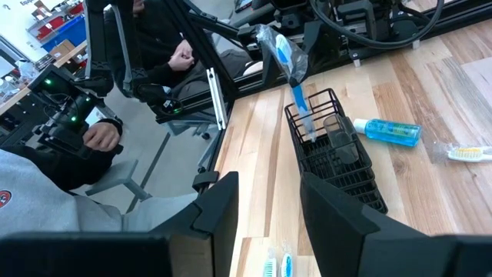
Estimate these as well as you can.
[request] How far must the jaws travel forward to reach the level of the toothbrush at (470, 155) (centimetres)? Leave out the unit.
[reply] 17.4
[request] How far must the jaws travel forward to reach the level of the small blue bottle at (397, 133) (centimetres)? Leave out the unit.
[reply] 23.7
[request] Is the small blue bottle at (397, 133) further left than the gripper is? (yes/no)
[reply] No.
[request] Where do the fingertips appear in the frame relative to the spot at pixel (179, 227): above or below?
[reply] Above.
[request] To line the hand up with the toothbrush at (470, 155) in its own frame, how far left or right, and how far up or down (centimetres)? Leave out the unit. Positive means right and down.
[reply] (25.7, 6.5)
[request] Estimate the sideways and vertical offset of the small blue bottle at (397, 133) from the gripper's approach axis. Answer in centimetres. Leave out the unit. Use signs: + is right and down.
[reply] (20.3, 6.0)
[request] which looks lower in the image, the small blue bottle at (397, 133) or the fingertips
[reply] The fingertips.
